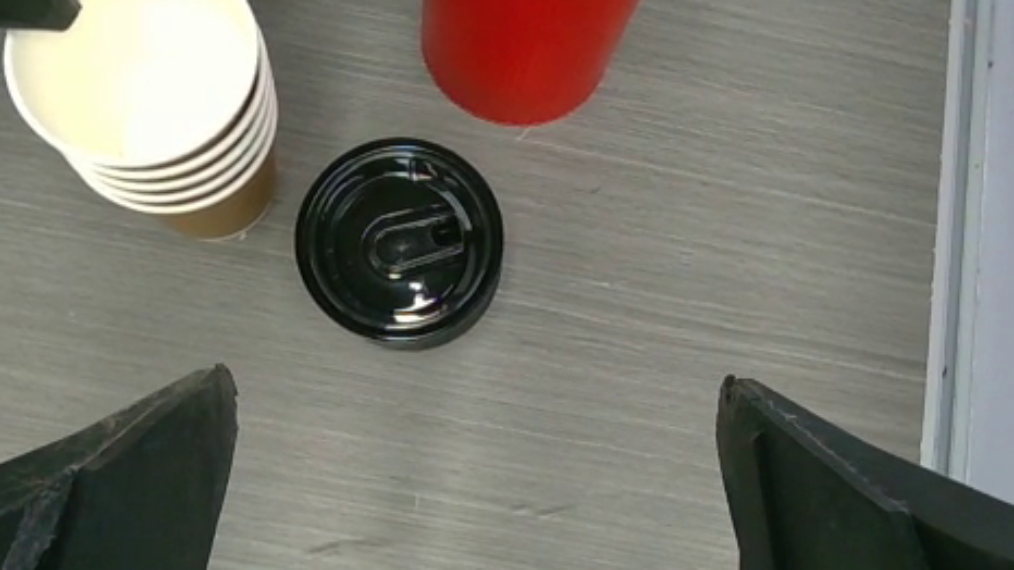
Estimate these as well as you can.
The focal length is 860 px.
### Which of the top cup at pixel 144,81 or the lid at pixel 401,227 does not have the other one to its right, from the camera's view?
the lid

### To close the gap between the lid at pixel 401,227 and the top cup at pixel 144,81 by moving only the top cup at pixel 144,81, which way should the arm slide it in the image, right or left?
right

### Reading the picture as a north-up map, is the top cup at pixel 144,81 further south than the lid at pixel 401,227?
no

